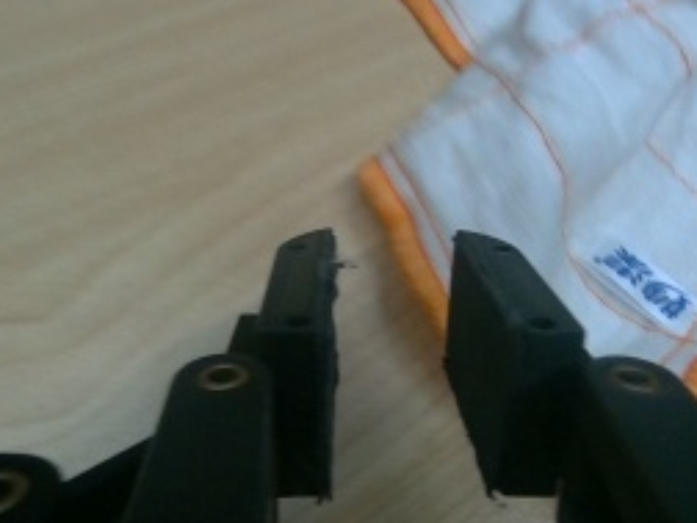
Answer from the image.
- Of the two, the surface at 643,427 and the surface at 537,145, which one is farther back?
a: the surface at 537,145 b: the surface at 643,427
- a: the surface at 537,145
- Estimate the distance from the camera to the surface at 421,336.
a: 5.5 inches b: 7.8 inches
- a: 5.5 inches
- Find the depth of the surface at 17,405.
a: 1.6 inches b: 2.9 inches c: 5.1 inches d: 9.0 inches
- c: 5.1 inches
- Depth to the surface at 380,427, please.
a: 2.9 inches b: 5.1 inches c: 8.8 inches d: 15.2 inches
- b: 5.1 inches
- Estimate depth: the surface at 109,311.
a: 4.0 inches b: 5.6 inches
- b: 5.6 inches
- In three-dimensional space, how far apart are the surface at 421,336 and the surface at 537,145?
a: 2.5 inches b: 1.2 inches c: 5.3 inches d: 11.4 inches
- a: 2.5 inches
- what is distance of the surface at 100,372 to the camera
a: 7.6 inches b: 5.3 inches
- b: 5.3 inches
